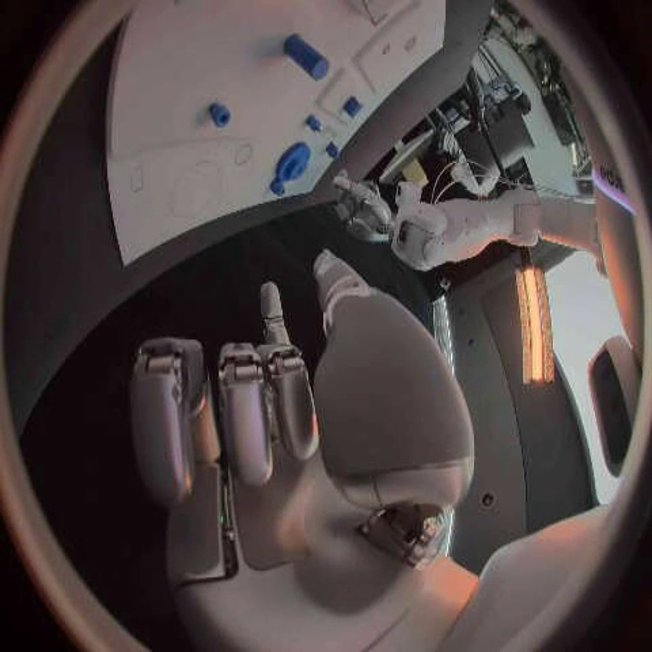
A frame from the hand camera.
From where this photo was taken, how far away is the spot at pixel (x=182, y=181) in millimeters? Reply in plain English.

Looks like 123 mm.

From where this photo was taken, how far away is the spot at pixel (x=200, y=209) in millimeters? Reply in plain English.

Looks like 175 mm.

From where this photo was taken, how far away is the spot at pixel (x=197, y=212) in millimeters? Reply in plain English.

Looks like 175 mm.

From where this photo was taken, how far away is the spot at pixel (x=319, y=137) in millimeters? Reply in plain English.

Looks like 236 mm.

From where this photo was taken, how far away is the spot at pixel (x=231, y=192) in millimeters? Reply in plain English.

Looks like 199 mm.

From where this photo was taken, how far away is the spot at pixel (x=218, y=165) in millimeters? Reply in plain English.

Looks like 145 mm.

